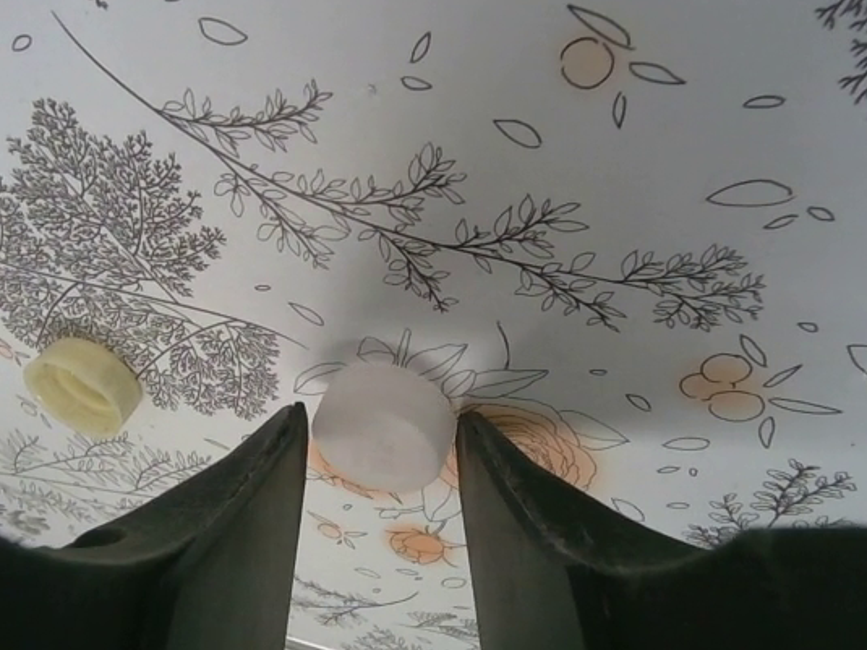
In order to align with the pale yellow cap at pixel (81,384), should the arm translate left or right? Left
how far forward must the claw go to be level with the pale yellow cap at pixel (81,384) 0.029 m
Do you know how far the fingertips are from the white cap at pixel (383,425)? 0.011 m
